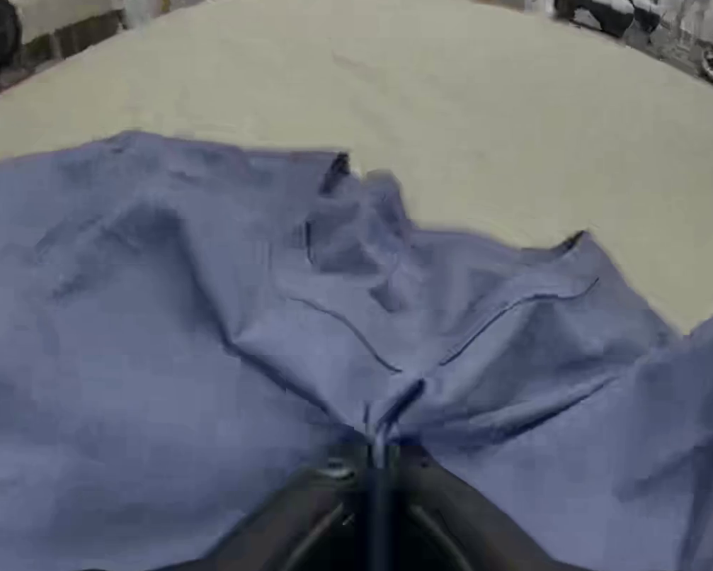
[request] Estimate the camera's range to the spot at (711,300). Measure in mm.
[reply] I'd say 172 millimetres.
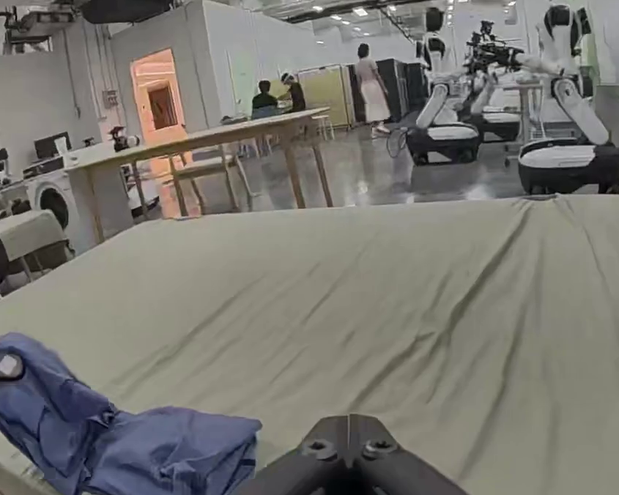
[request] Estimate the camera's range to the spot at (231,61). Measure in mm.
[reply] I'd say 7257 millimetres.
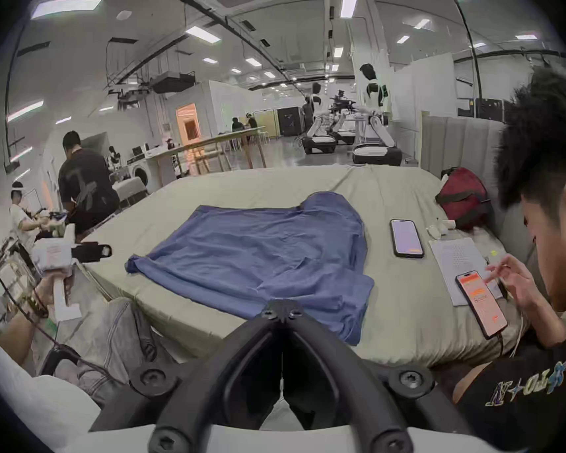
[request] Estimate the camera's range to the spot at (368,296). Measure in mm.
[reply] I'd say 308 millimetres.
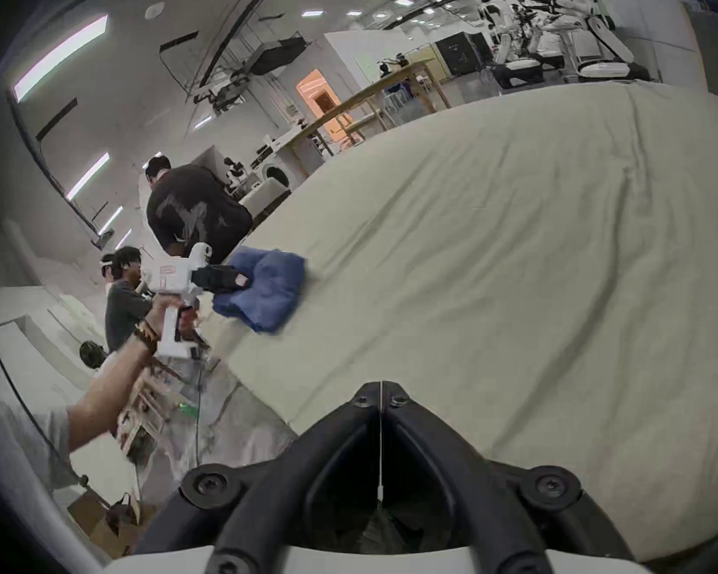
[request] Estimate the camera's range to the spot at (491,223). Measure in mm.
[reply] I'd say 255 millimetres.
